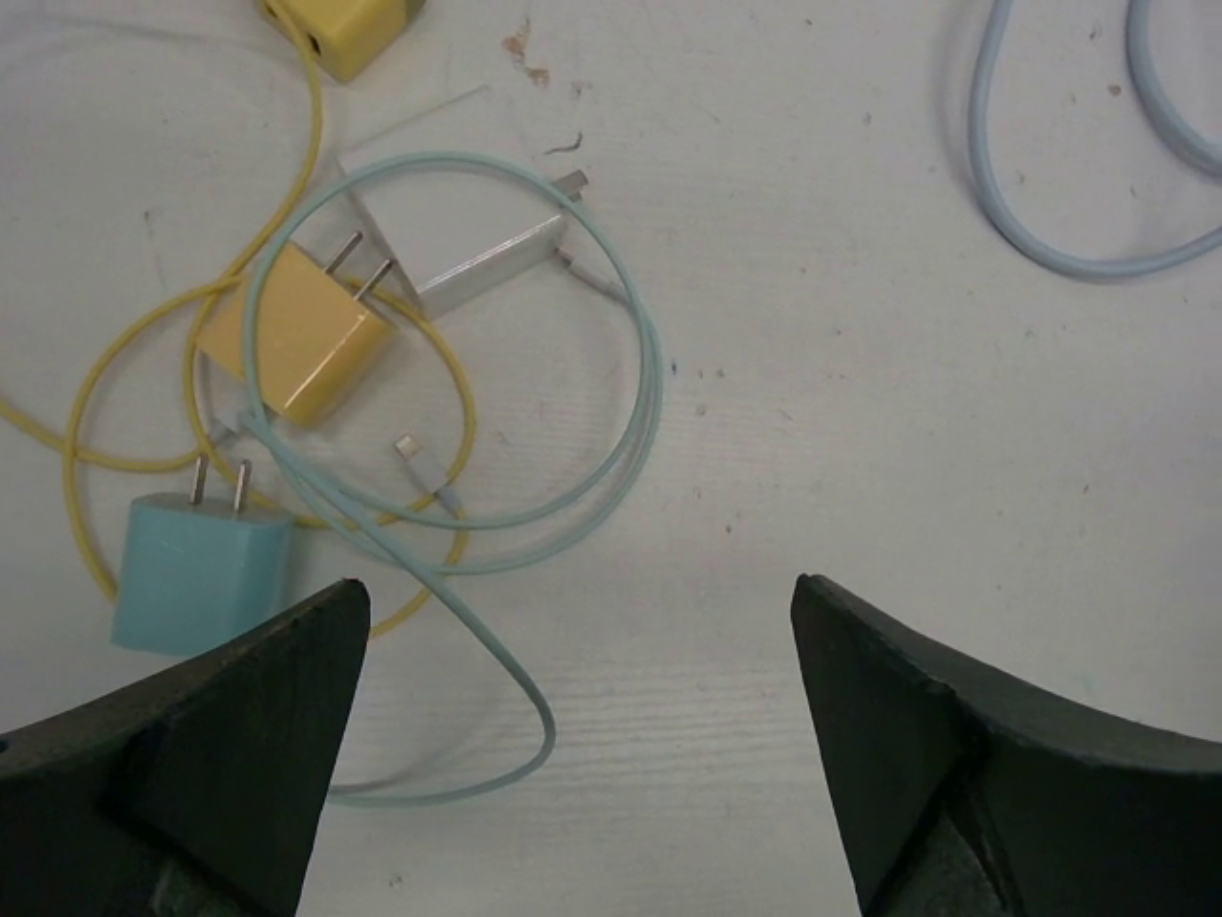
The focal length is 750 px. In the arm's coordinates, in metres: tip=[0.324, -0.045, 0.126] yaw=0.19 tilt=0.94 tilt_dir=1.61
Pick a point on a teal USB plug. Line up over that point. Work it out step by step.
Teal USB plug: pixel (205, 562)
Going straight down, the gripper lands at: (531, 562)
Offset right in the picture ≈ -0.097 m
Offset up in the picture ≈ 0.001 m
Picture right, in the arm's axes = (cos(yaw), sin(yaw)) = (cos(0.19), sin(0.19)) = (0.982, 0.189)
Picture up, in the arm's axes = (-sin(yaw), cos(yaw)) = (-0.189, 0.982)
Move = offset right × picture right + offset up × picture up = -0.097 × (0.982, 0.189) + 0.001 × (-0.189, 0.982) = (-0.095, -0.017) m
Target = tip + move = (0.324, -0.045) + (-0.095, -0.017) = (0.229, -0.062) m
Length of the move = √((-0.095)² + (-0.017)²) = 0.097 m
Lined up already (within 0.02 m)? 0.097 ≥ 0.02, so no
